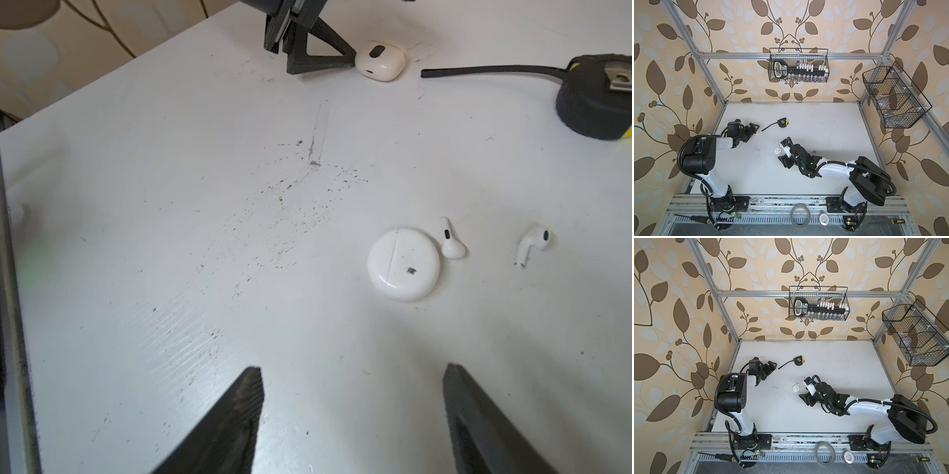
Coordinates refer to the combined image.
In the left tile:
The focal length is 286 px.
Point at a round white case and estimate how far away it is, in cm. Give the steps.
Location: (403, 264)
Opposite edges: (367, 258), (440, 269)
Size in pixels = sqrt((440 - 367)^2 + (269 - 258)^2) = 74 px
True size: about 4.9 cm
Distance = focal length * true size / size in pixels = 286 * 4.9 / 74 = 18.9 cm
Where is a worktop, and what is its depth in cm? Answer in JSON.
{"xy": [199, 281], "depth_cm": 22.7}
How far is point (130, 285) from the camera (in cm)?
23.4
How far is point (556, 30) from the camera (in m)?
0.316
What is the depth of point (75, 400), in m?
0.197
